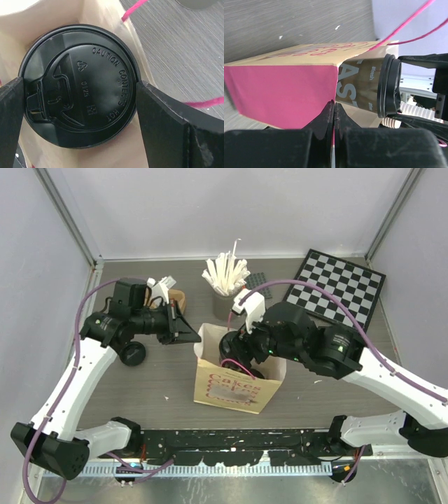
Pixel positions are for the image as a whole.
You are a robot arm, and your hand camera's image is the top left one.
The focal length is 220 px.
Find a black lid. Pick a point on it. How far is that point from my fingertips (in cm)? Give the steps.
Where the fingertips would meet: pixel (80, 84), depth ≈ 14.9 cm
Black lid: pixel (78, 85), depth ≈ 14.3 cm
Forward = object depth - fingertip depth = 14.3 - 14.9 = -0.6 cm
Right of the fingertips ≈ -0.1 cm
Down from the fingertips ≈ 0.0 cm
Straight-line distance = √(forward² + right² + down²) = √((-0.6)² + (-0.1)² + 0.0²) = 0.6 cm
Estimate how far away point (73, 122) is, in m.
0.14
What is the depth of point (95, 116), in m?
0.14
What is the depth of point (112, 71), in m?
0.14
